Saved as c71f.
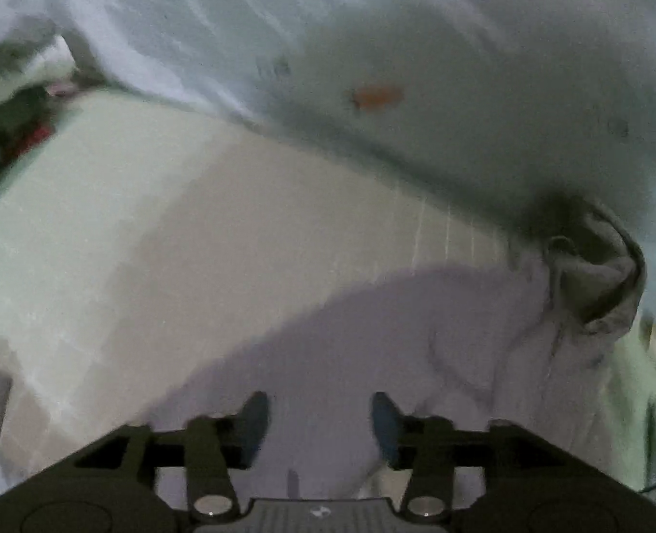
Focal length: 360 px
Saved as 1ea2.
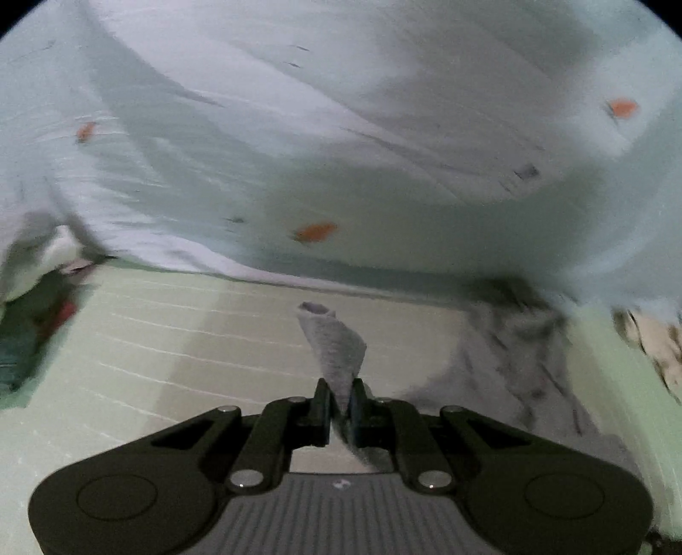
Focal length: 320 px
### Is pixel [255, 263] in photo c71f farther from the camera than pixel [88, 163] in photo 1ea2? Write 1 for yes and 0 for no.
0

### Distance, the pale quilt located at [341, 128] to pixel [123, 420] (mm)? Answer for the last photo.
412 mm

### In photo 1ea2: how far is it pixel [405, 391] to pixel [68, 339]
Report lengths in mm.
508 mm

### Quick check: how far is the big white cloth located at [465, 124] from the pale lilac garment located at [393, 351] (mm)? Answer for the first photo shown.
253 mm

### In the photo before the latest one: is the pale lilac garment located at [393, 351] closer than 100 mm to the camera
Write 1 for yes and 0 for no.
0

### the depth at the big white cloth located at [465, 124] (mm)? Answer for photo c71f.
351 mm

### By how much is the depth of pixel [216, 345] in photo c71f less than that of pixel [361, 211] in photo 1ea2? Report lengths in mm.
123 mm

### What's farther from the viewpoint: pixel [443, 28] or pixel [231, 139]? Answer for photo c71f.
pixel [231, 139]

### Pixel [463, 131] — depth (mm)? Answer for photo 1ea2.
295 mm

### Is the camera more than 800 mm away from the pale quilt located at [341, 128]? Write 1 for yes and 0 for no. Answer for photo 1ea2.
0

